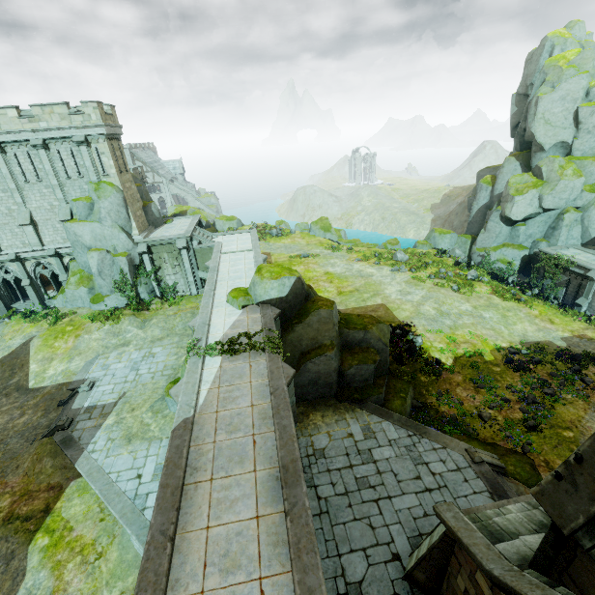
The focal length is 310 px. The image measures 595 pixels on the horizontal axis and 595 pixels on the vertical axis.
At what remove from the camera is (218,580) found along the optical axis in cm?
715

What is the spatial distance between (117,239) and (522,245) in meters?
38.9

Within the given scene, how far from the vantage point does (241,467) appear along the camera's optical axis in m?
9.55

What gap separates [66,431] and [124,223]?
56.4 ft

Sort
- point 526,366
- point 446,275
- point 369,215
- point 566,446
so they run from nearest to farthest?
point 566,446, point 526,366, point 446,275, point 369,215

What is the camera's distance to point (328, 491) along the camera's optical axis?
44.2ft

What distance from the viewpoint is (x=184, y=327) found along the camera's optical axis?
25960 mm

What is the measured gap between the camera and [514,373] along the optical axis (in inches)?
801

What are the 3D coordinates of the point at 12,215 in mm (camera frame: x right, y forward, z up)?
(-24124, 25707, 6905)

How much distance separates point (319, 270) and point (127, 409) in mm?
22400

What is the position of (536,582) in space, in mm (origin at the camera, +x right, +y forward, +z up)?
(4666, 6174, -5573)

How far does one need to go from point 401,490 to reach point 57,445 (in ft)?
58.1

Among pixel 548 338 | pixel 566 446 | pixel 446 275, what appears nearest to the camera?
pixel 566 446

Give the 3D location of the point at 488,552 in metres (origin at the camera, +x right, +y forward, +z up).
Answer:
(4.42, 7.31, -5.93)

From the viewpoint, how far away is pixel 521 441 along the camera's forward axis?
1610 cm

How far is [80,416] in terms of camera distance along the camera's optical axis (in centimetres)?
1808

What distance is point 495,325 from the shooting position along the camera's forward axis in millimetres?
24612

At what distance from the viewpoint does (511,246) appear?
3199 cm

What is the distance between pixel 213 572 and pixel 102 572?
878 cm

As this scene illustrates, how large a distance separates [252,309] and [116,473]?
34.0 ft

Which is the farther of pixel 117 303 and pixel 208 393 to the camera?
pixel 117 303

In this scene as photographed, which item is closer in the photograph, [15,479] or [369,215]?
[15,479]
